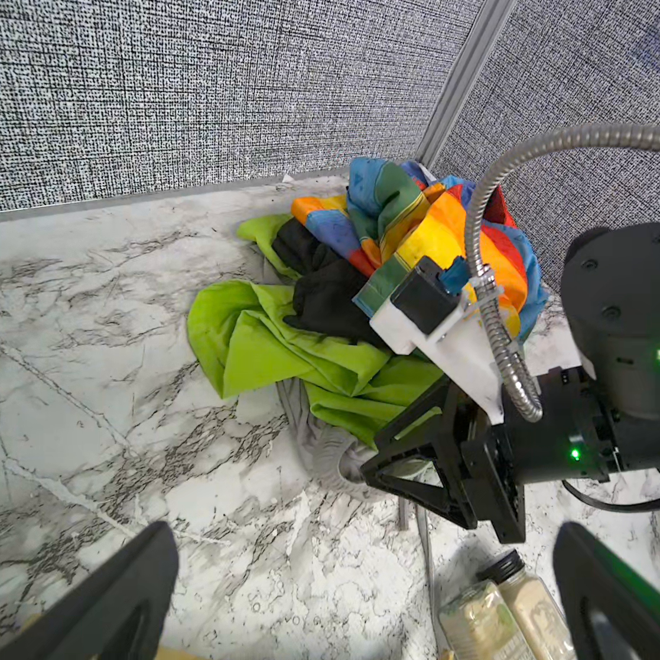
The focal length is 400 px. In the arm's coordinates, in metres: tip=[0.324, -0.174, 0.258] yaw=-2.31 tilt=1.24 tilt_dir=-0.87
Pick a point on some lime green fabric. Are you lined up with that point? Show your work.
Lime green fabric: pixel (259, 230)
Spot straight below the gripper: (231, 653)
Error right in the image ≈ -0.049 m (as if seen from straight overhead; perspective puts the point's pixel right of the landing spot)
Error up in the image ≈ 0.365 m
Image right, in the arm's axes = (cos(yaw), sin(yaw)) = (cos(-2.31), sin(-2.31)) = (-0.674, -0.739)
Image up, in the arm's axes = (-sin(yaw), cos(yaw)) = (0.739, -0.674)
Move = error right × image right + error up × image up = -0.049 × (-0.674, -0.739) + 0.365 × (0.739, -0.674) = (0.303, -0.210) m
New position = tip + move = (0.324, -0.174) + (0.303, -0.210) = (0.627, -0.384) m
Length of the move = √(0.303² + (-0.210)²) = 0.369 m
Lined up (within 0.02 m)? 0.369 ≥ 0.02, so no
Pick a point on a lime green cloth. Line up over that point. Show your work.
Lime green cloth: pixel (361, 385)
Spot straight below the gripper: (231, 653)
Error right in the image ≈ 0.066 m
Error up in the image ≈ 0.165 m
Image right, in the arm's axes = (cos(yaw), sin(yaw)) = (cos(-2.31), sin(-2.31)) = (-0.674, -0.739)
Image up, in the arm's axes = (-sin(yaw), cos(yaw)) = (0.739, -0.674)
Move = error right × image right + error up × image up = 0.066 × (-0.674, -0.739) + 0.165 × (0.739, -0.674) = (0.077, -0.160) m
New position = tip + move = (0.324, -0.174) + (0.077, -0.160) = (0.401, -0.334) m
Length of the move = √(0.077² + (-0.160)²) = 0.178 m
Lined up before the move (within 0.02 m)? 0.178 ≥ 0.02, so no
